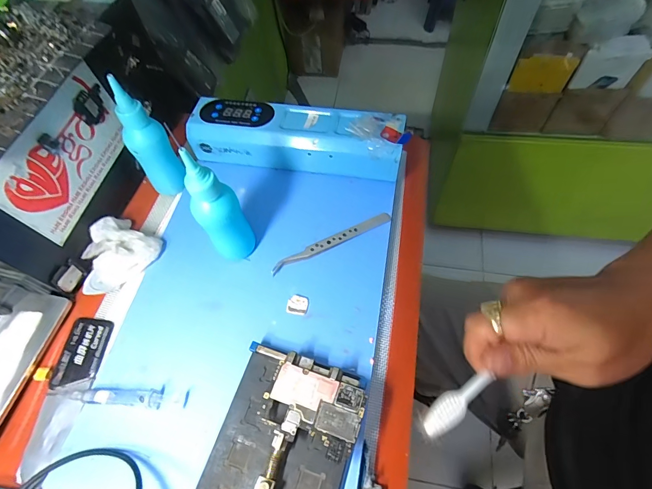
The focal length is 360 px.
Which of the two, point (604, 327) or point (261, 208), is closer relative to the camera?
point (604, 327)

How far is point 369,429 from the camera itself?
0.258 metres

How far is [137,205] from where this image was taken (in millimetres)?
365

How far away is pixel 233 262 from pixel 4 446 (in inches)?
8.41

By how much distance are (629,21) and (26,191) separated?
0.944m

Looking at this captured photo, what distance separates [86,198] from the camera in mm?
316

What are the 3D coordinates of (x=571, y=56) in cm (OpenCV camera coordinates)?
(46.5, -35.7, 67.9)

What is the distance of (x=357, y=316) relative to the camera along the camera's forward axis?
29.3cm

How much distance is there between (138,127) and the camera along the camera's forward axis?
0.989ft

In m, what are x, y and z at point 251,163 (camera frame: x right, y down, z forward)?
(-0.077, -0.083, 0.367)

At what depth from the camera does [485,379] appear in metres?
0.230

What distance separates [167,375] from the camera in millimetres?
279

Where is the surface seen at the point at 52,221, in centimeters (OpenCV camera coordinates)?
(-22.0, -1.8, 28.8)

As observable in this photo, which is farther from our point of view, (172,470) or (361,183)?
(361,183)

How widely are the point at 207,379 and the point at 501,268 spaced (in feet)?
3.814

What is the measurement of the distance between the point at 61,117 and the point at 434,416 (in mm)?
344

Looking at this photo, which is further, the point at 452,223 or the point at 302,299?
the point at 452,223

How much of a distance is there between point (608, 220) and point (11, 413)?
1.315 meters

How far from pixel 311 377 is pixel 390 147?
20.6cm

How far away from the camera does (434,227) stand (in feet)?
3.996

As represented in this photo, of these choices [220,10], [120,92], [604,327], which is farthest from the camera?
[220,10]

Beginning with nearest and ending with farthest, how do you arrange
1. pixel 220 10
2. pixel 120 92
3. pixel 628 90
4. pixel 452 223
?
pixel 120 92, pixel 220 10, pixel 628 90, pixel 452 223

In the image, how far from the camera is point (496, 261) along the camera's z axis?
4.008ft
